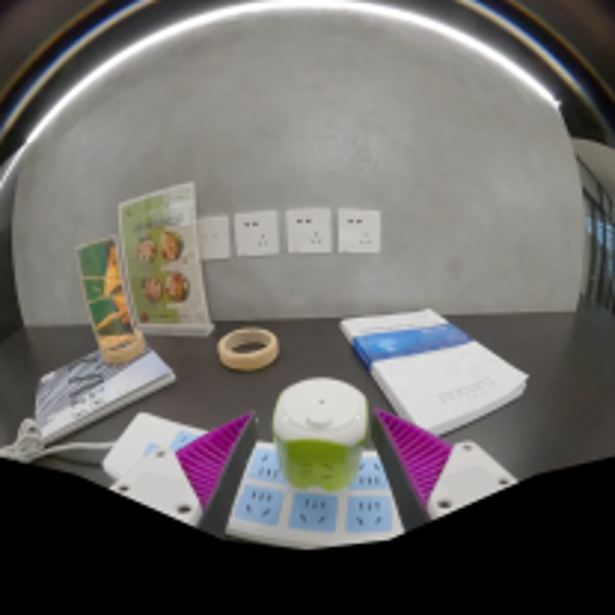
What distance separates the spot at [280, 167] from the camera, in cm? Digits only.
45.8
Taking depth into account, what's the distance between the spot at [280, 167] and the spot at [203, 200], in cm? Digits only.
17.1
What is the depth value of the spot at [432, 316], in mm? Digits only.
503
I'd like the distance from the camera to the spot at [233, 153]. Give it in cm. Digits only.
44.4
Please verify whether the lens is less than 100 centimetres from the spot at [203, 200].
Yes
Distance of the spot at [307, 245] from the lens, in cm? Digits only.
50.8
